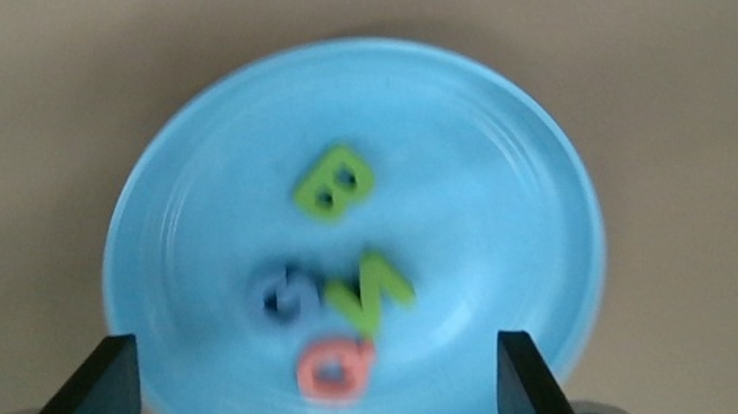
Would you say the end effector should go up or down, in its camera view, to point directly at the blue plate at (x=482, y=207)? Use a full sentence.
For the jaws to point directly at the blue plate, the camera frame direction is up.
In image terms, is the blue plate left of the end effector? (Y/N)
N
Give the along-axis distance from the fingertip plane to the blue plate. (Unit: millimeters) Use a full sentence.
The along-axis distance from the fingertips to the blue plate works out to 94 mm.
